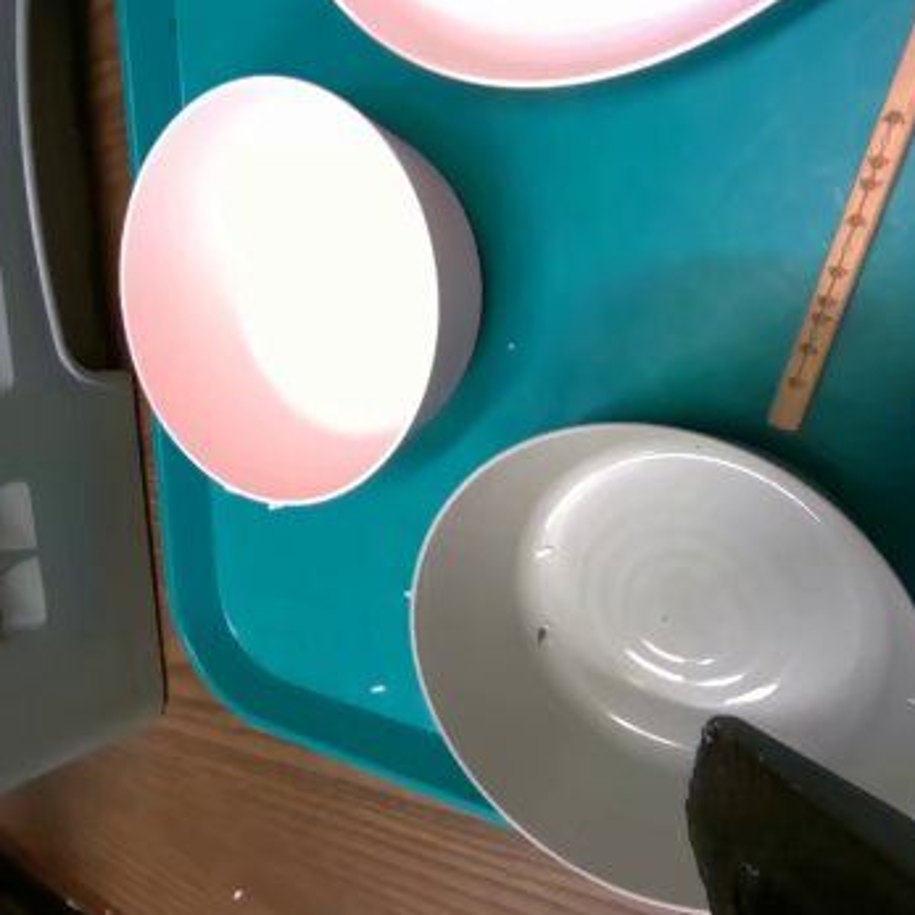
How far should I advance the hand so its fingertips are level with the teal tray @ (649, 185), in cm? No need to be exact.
15 cm
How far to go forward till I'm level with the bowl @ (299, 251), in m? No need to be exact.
0.21 m
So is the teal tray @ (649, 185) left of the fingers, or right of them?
right
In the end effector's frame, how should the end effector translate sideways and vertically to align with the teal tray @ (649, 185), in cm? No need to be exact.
8 cm right, then 4 cm up
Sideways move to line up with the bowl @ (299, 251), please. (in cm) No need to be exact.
1 cm left
